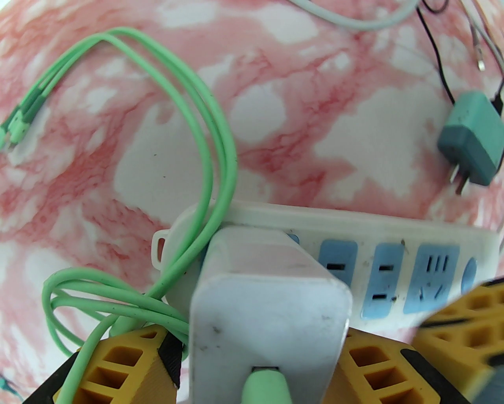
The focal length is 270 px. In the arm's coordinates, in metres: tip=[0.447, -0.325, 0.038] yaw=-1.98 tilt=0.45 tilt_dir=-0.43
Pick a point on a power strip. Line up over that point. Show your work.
Power strip: at (403, 268)
Spot straight below the gripper: (230, 325)
Offset right in the image ≈ 0.072 m
Offset up in the image ≈ 0.018 m
Image right, in the arm's axes = (cos(yaw), sin(yaw)) = (cos(-1.98), sin(-1.98)) = (-0.398, -0.917)
Image up, in the arm's axes = (-sin(yaw), cos(yaw)) = (0.917, -0.398)
Move = offset right · image right + offset up · image up = 0.072 · (-0.398, -0.917) + 0.018 · (0.917, -0.398) = (-0.012, -0.073) m
Goal = tip + move = (0.447, -0.325) + (-0.012, -0.073) = (0.435, -0.398) m
Length of the move = √((-0.012)² + (-0.073)²) = 0.074 m
Already lined up (within 0.02 m)? 0.074 ≥ 0.02, so no
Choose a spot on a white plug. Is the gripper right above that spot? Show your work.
White plug: at (266, 306)
Spot straight below the gripper: (230, 325)
Offset right in the image ≈ 0.007 m
Offset up in the image ≈ 0.027 m
Image right, in the arm's axes = (cos(yaw), sin(yaw)) = (cos(-1.98), sin(-1.98)) = (-0.398, -0.917)
Image up, in the arm's axes = (-sin(yaw), cos(yaw)) = (0.917, -0.398)
Move = offset right · image right + offset up · image up = 0.007 · (-0.398, -0.917) + 0.027 · (0.917, -0.398) = (0.022, -0.017) m
Goal = tip + move = (0.447, -0.325) + (0.022, -0.017) = (0.469, -0.342) m
Length of the move = √(0.022² + (-0.017)²) = 0.028 m
Lined up (within 0.02 m)? 0.028 ≥ 0.02, so no
